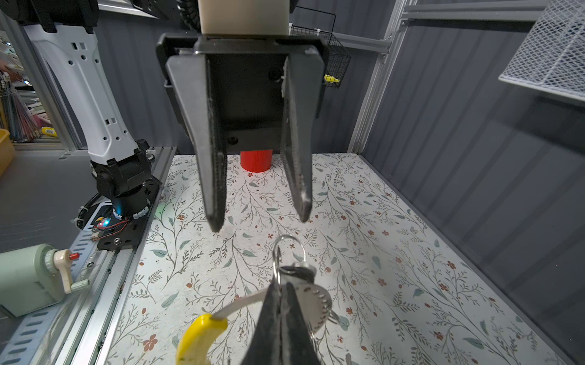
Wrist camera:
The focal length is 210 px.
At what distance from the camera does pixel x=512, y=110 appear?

It's about 42.8 centimetres away.

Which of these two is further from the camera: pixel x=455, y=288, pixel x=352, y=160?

My answer is pixel x=352, y=160.

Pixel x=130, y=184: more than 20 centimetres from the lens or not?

Yes

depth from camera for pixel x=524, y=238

Roughly 41.9 centimetres from the viewpoint.

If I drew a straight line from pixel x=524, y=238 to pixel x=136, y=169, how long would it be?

Roughly 79.8 centimetres in a straight line.

